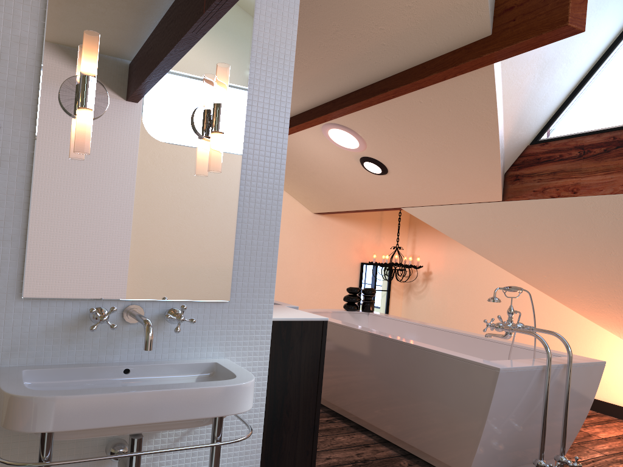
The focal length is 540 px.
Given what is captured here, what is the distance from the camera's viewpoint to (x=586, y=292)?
3543 mm

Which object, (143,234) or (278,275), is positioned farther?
(278,275)

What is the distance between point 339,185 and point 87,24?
3416 millimetres

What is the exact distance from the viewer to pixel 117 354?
1.62 m

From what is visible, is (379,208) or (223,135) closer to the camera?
(223,135)

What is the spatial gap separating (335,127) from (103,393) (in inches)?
115

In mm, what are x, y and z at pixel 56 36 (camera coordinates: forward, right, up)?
(1503, -710, 611)

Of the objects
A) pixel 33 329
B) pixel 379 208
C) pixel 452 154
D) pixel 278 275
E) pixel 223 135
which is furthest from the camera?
pixel 278 275

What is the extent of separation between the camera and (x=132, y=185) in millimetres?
1600

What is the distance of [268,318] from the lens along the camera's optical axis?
1.86 meters

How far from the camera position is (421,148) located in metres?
3.55

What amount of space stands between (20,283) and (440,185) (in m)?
3.01

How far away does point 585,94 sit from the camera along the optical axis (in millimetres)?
3215

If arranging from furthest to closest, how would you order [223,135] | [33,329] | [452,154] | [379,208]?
[379,208]
[452,154]
[223,135]
[33,329]

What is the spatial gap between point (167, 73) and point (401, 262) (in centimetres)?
455

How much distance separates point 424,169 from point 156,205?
100 inches

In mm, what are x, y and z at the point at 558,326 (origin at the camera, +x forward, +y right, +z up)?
(4700, 2151, -626)

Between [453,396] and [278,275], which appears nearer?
[453,396]

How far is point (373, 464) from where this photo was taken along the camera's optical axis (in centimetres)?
294

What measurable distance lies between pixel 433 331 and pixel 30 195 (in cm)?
296

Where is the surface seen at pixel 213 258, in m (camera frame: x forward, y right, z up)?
(1.73, -0.31, -0.01)

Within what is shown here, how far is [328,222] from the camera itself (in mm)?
5990

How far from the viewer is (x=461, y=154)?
3389 mm
